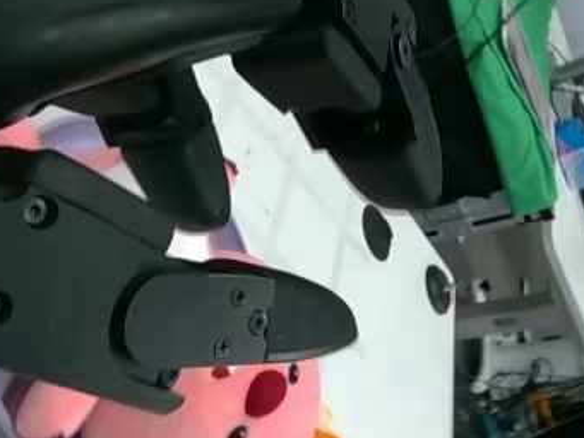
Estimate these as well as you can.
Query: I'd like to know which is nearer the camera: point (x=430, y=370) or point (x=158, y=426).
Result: Point (x=158, y=426) is nearer the lens.
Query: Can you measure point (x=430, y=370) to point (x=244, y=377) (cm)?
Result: Just about 46 centimeters.
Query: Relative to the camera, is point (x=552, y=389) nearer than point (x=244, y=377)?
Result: No
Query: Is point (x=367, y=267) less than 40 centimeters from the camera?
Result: No
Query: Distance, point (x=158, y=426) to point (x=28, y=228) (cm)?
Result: roughly 21 centimeters
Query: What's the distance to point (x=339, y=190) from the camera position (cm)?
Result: The camera is 63 centimeters from point (x=339, y=190).
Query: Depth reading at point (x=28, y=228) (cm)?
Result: Looks like 9 centimeters.
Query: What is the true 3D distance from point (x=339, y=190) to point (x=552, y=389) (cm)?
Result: Close to 237 centimeters.
